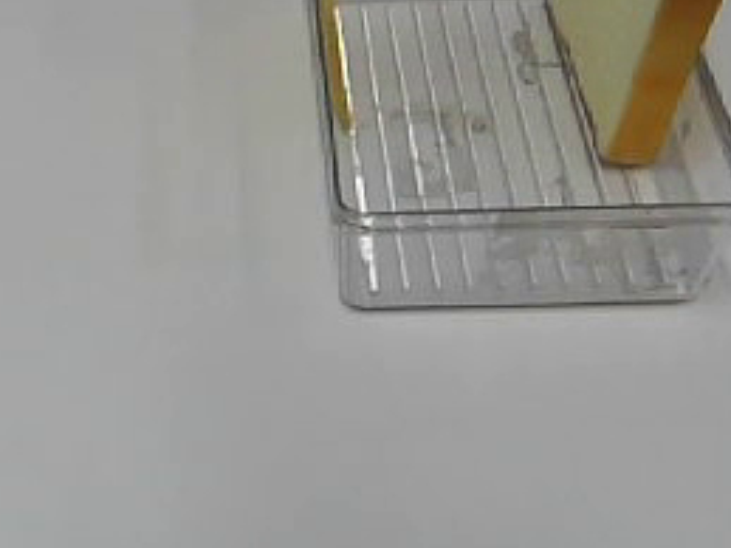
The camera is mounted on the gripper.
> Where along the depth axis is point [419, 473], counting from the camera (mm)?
436 millimetres
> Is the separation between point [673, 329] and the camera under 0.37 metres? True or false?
false
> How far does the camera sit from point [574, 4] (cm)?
56.8 centimetres
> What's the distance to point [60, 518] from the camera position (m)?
0.411 metres
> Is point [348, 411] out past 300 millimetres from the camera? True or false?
true
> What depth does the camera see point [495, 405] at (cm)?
45.7 centimetres
